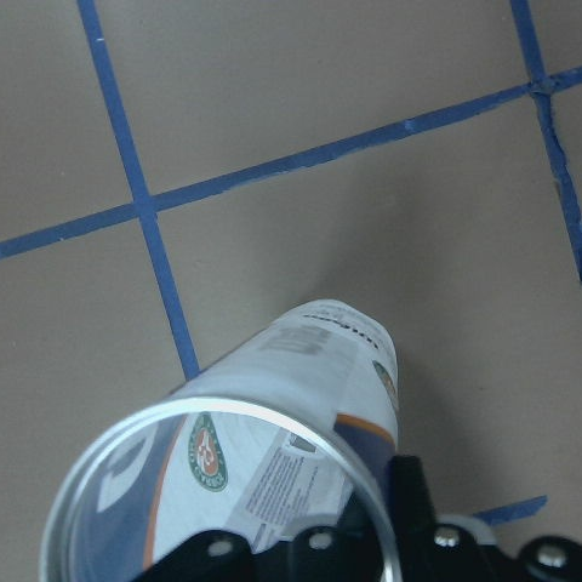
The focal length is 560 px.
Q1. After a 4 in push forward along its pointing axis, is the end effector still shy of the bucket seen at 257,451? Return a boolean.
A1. false

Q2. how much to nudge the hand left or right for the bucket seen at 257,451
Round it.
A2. 0.04 m to the left, more or less.

